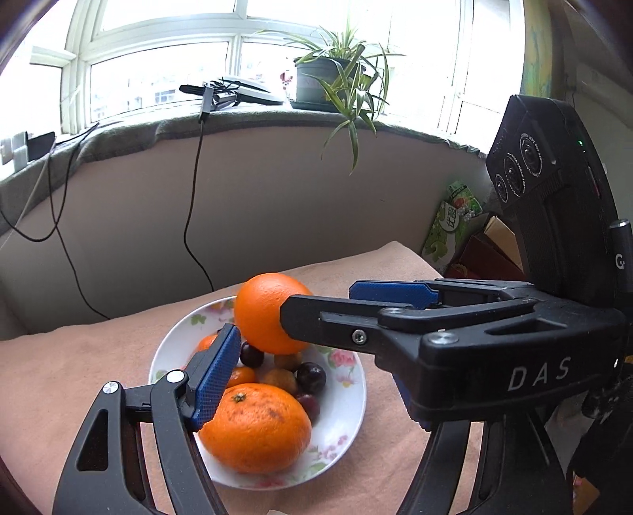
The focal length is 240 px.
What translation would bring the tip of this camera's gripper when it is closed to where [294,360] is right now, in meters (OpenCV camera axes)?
(-0.015, 0.048, 0.065)

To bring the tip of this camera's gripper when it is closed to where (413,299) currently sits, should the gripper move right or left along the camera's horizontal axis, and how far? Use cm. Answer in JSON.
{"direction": "right", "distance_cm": 6.2}

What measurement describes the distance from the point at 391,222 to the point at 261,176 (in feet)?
1.233

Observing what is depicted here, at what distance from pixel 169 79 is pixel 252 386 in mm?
1170

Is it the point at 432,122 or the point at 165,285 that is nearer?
the point at 165,285

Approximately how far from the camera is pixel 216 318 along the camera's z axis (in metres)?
0.217

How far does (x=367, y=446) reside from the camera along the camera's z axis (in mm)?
157

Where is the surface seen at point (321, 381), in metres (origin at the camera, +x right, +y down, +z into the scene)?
(0.008, 0.098, 0.185)

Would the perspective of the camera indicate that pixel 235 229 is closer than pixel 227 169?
No

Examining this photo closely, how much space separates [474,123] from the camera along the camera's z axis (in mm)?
1326

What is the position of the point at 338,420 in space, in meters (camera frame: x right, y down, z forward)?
(0.021, 0.120, 0.159)

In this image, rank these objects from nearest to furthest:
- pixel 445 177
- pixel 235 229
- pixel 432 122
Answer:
1. pixel 235 229
2. pixel 445 177
3. pixel 432 122

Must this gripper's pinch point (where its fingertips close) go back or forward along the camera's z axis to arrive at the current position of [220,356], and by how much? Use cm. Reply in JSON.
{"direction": "back", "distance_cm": 4.1}

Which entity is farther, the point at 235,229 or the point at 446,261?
the point at 446,261

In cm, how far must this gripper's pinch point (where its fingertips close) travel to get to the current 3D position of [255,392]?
6.0

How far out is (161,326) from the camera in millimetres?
225

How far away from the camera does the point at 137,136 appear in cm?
23.2

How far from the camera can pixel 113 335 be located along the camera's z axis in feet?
0.652

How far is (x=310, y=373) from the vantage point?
182 millimetres

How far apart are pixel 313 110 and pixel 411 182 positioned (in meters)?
0.306

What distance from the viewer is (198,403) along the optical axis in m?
0.065

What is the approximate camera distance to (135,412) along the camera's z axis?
0.181ft

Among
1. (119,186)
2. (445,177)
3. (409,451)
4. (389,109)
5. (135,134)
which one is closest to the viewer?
(409,451)

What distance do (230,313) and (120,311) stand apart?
1.022ft

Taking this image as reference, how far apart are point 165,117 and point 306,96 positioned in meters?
0.268

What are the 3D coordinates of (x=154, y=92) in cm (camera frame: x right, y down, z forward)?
(-67.5, -73.3, 68.3)

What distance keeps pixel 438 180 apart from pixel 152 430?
2.585ft
